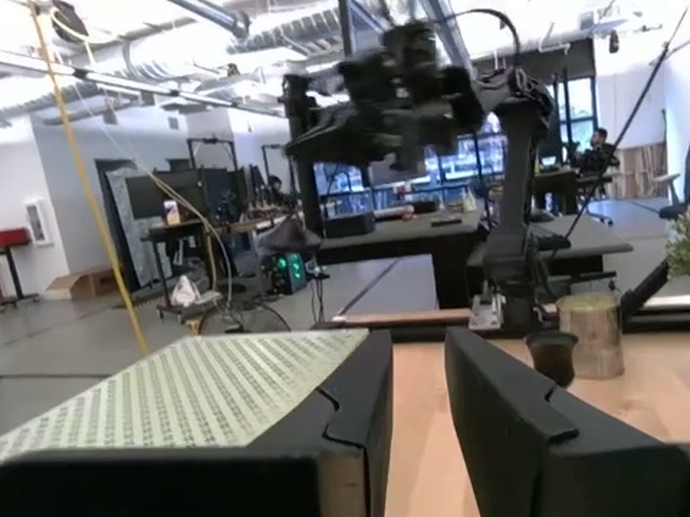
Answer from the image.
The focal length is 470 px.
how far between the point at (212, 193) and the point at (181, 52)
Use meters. 1.386 m
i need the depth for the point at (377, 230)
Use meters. 1.277 m
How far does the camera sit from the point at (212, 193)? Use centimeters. 481.2 cm
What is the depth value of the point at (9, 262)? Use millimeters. 5510 mm
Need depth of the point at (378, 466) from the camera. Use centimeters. 7.2 cm
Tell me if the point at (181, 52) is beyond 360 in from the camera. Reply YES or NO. NO
